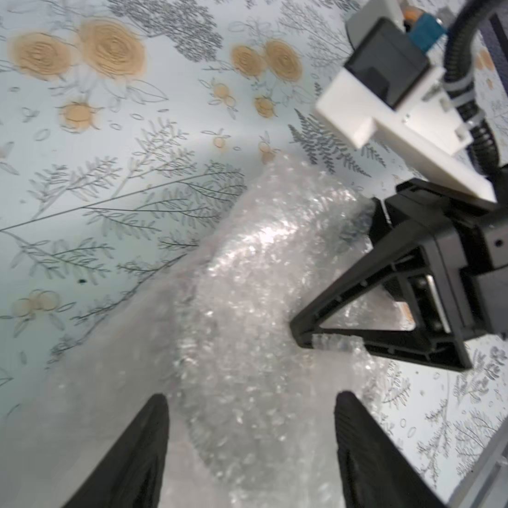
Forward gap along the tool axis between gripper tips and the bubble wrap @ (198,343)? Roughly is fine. Close to 4 centimetres.
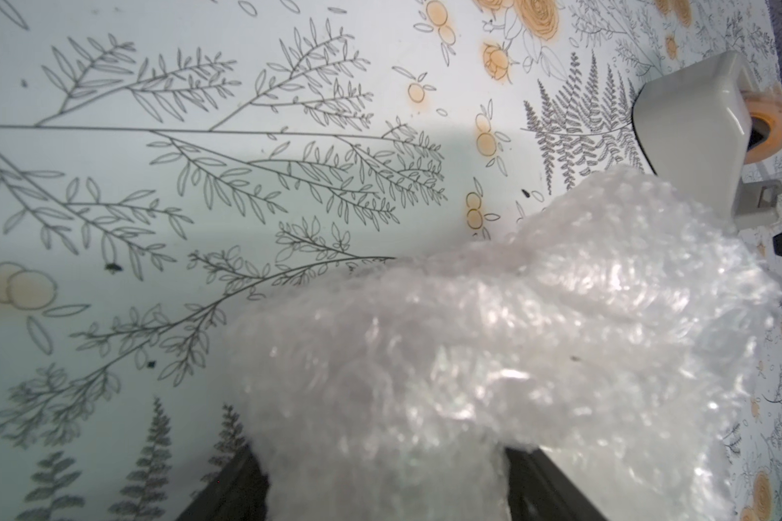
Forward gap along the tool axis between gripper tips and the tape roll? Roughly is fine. Close to 16 centimetres.
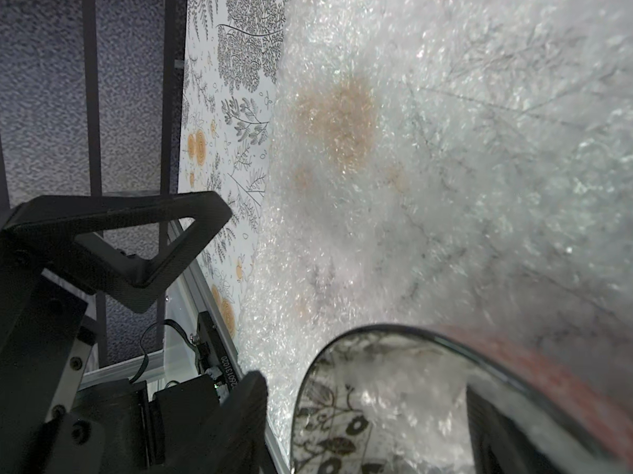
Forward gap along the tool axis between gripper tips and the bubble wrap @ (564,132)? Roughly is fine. Close to 4 centimetres.
